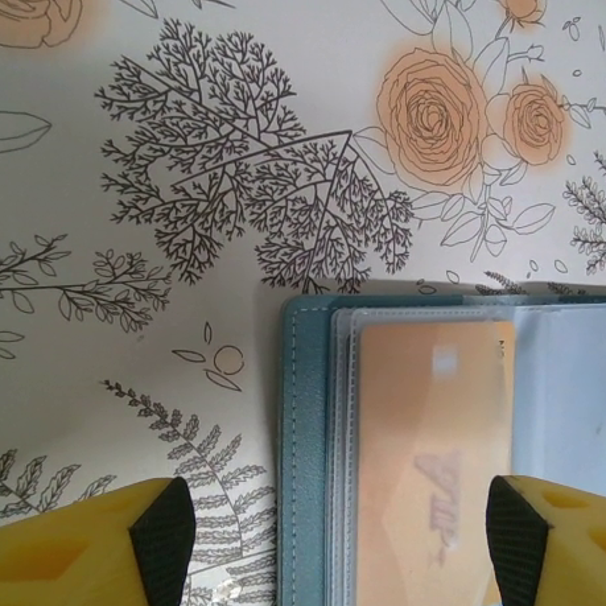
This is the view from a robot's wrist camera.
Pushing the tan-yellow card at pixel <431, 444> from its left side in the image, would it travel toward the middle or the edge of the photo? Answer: the edge
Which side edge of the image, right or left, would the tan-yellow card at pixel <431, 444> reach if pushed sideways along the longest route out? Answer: left
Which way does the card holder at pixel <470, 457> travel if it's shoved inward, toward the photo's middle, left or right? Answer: left
